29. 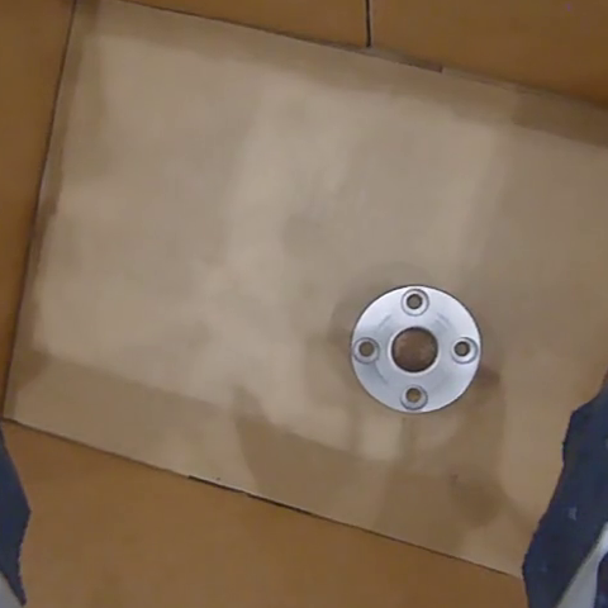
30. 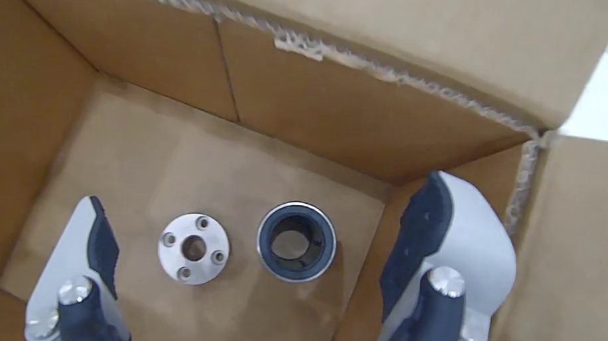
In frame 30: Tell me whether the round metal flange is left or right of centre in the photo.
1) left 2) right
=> 1
